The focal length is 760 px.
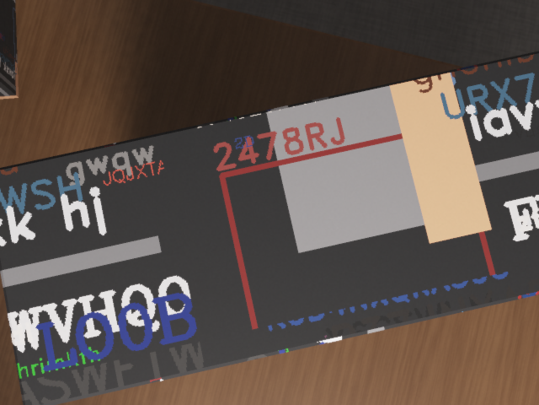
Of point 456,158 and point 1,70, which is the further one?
point 1,70

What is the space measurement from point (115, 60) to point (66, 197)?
0.777 ft

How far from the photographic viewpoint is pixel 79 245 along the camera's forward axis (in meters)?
0.18

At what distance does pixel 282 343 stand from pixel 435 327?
22.5 cm

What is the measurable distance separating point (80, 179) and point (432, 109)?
0.09 meters

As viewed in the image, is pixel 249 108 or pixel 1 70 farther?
pixel 249 108

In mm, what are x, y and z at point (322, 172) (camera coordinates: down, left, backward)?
(-7, -13, -188)

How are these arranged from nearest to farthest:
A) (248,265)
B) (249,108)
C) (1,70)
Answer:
(248,265), (1,70), (249,108)

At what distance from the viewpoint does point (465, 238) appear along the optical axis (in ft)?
0.61

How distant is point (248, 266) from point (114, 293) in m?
0.03

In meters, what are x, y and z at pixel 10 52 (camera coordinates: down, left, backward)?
(-0.078, 0.135, -0.397)

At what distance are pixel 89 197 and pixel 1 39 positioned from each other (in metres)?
0.23

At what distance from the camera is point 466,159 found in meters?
0.19

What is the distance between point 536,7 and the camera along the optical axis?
119.7 cm

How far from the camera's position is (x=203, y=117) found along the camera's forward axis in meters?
0.41

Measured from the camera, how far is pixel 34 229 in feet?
0.61

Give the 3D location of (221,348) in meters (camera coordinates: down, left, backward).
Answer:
(0.035, 0.012, -0.182)

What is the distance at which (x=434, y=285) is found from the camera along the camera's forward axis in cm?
18.4

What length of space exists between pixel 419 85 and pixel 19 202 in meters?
0.10

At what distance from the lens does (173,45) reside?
1.346ft

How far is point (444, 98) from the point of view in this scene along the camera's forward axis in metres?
0.19

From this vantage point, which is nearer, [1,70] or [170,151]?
[170,151]

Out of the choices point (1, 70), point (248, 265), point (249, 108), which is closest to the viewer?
point (248, 265)
